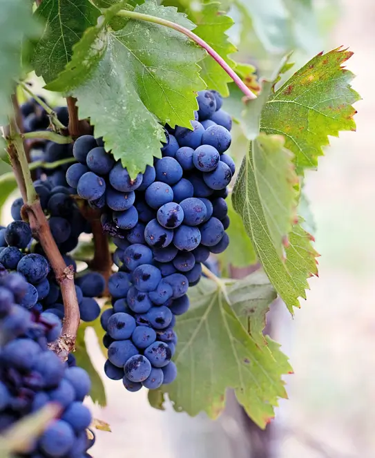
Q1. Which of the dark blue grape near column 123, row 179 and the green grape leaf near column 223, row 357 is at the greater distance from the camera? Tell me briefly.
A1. The green grape leaf is the more distant one.

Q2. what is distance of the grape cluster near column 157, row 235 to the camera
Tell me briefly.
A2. Roughly 15.8 inches from the viewpoint.

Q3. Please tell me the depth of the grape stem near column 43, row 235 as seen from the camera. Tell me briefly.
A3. The depth is 16.0 inches.

